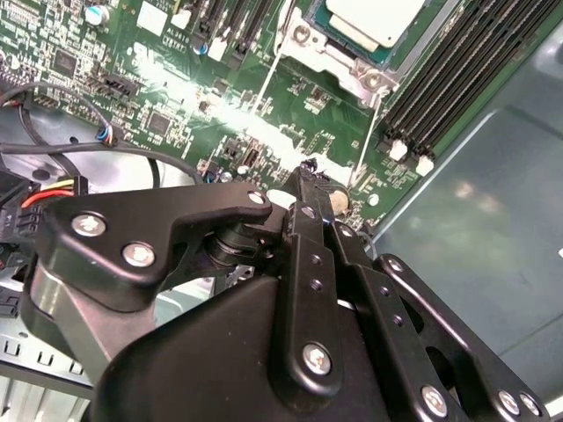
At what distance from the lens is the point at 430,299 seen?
0.109 metres

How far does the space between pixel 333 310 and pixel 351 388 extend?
0.016 m

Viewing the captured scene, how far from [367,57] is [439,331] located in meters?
0.145

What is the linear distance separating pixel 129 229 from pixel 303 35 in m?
0.147

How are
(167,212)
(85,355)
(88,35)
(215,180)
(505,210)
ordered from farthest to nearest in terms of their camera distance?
(215,180), (88,35), (505,210), (167,212), (85,355)

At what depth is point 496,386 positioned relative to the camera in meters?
0.084

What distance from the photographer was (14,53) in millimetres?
191

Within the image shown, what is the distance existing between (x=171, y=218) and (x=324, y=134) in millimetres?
149

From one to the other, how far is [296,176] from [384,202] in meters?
0.104

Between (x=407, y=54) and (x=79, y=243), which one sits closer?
(x=79, y=243)

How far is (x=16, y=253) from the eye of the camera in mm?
160

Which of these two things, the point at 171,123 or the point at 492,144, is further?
the point at 171,123

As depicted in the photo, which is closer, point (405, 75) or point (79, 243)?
point (79, 243)

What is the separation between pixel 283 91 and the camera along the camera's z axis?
0.660 feet

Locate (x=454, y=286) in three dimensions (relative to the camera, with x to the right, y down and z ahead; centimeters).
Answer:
(8.6, 3.8, 17.1)

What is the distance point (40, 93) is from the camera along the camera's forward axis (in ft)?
0.666

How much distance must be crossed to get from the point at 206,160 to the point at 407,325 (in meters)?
0.172

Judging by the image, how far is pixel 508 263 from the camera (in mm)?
150

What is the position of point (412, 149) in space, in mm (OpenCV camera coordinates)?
(78, -35, 204)

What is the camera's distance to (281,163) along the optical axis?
0.226 m

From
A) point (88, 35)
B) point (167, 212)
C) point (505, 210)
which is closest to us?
point (167, 212)

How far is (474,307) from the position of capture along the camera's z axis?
0.510ft

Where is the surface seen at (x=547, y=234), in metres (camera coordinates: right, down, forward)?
(0.109, 0.010, 0.140)
